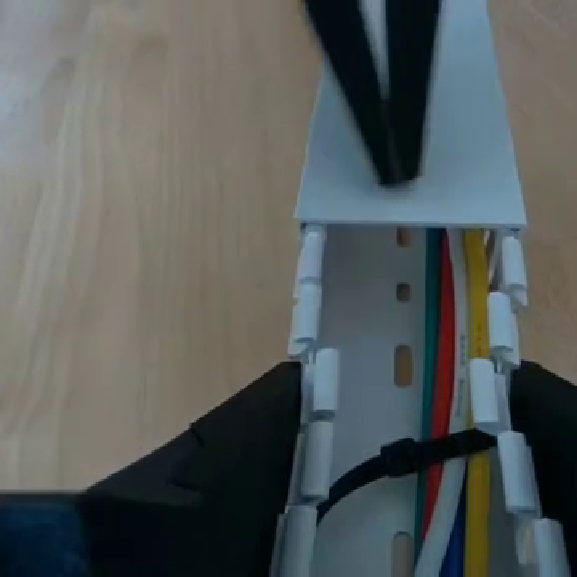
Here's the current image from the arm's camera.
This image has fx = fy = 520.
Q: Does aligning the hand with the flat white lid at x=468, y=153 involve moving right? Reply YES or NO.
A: YES
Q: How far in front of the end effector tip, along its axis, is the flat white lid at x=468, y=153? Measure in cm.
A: 4 cm
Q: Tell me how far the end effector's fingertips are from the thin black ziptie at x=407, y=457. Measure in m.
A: 0.02 m
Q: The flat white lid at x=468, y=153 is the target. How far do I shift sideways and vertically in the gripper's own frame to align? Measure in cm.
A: right by 2 cm, up by 4 cm
